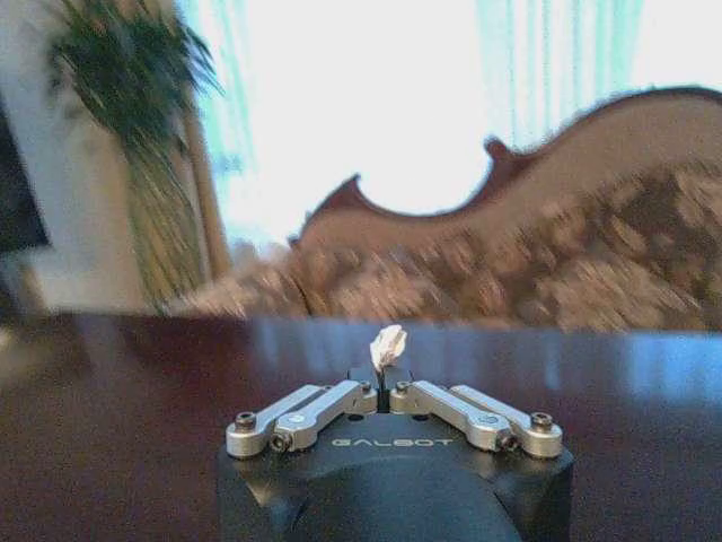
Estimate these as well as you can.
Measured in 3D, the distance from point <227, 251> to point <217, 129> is 73 centimeters.
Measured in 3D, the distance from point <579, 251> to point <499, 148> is 49 centimeters.
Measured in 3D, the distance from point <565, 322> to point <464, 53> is 142 centimeters.
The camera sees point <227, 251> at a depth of 276 centimeters.
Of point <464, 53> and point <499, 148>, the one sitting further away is point <464, 53>.
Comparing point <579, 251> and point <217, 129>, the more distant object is point <217, 129>.
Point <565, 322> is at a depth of 116 centimeters.
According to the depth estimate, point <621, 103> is 138 centimeters from the camera.
